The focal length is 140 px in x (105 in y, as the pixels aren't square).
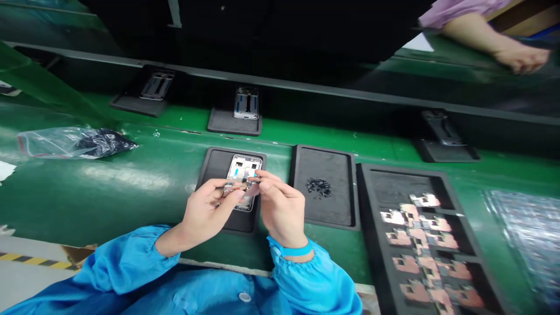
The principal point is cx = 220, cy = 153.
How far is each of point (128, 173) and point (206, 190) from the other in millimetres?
269

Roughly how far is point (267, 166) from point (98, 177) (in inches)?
17.55

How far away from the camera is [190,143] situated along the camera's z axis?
1.274 feet

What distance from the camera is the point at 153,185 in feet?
1.134

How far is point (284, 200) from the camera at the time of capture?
0.203 meters

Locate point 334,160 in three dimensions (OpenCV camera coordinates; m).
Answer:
(0.315, 0.024, 0.376)

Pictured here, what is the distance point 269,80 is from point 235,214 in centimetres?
57.8

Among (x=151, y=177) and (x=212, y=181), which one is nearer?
(x=212, y=181)

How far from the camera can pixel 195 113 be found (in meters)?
0.420

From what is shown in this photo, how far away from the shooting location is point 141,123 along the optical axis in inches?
15.92

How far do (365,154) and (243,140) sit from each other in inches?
15.10

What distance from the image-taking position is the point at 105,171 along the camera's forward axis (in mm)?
359

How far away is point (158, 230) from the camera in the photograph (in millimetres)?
250

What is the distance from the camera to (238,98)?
0.441 m

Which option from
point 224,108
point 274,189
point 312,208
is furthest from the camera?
point 224,108

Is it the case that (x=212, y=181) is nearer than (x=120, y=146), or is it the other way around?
(x=212, y=181)

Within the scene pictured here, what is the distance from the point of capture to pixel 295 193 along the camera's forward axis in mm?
231

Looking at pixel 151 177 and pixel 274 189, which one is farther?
pixel 151 177

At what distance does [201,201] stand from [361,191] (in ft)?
1.372

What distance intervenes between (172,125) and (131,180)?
22.9 cm

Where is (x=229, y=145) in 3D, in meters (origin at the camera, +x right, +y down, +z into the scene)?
(0.026, -0.032, 0.384)

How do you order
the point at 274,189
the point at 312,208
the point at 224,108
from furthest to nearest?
the point at 224,108 > the point at 312,208 > the point at 274,189

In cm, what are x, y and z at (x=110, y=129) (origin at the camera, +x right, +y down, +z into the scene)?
(-28.3, -8.4, 35.1)
